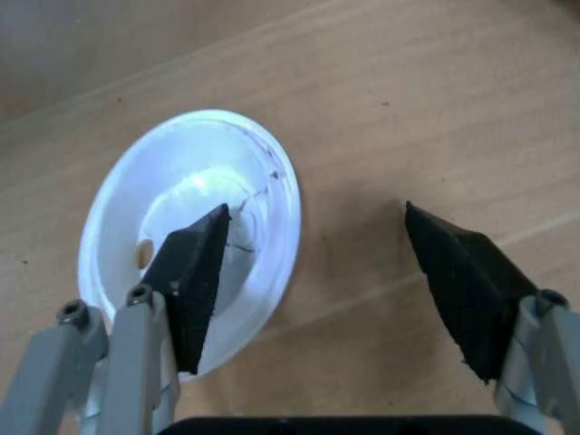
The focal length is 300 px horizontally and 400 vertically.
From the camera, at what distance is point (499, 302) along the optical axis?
0.264 ft

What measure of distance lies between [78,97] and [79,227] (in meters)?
0.071

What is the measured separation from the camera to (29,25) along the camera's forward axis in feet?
0.691

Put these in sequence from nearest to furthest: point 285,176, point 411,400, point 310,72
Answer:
point 411,400 → point 285,176 → point 310,72

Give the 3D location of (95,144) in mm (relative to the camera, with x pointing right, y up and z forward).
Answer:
(-108, 32, 163)

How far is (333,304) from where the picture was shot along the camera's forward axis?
0.120 metres

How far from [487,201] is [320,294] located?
76 millimetres

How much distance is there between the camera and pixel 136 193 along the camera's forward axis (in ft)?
0.453

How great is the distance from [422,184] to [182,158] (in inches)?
4.44

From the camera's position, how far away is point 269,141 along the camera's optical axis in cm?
13.3

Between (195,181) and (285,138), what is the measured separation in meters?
0.048

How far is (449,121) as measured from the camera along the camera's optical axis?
136mm

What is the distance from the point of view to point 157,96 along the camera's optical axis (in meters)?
0.168

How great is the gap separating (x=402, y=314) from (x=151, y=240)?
0.115 metres

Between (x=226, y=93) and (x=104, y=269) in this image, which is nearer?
(x=104, y=269)

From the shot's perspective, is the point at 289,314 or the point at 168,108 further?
the point at 168,108

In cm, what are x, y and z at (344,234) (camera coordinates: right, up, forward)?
(2.5, -0.5, 12.8)

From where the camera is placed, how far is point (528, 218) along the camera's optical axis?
0.381ft

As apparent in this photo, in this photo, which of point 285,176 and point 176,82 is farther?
point 176,82

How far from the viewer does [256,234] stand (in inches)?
5.28

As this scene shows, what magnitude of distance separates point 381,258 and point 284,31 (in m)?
0.115

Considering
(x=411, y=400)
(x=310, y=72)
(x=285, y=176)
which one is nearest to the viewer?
(x=411, y=400)

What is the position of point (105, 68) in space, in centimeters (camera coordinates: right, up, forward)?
(-11.5, 7.2, 18.3)
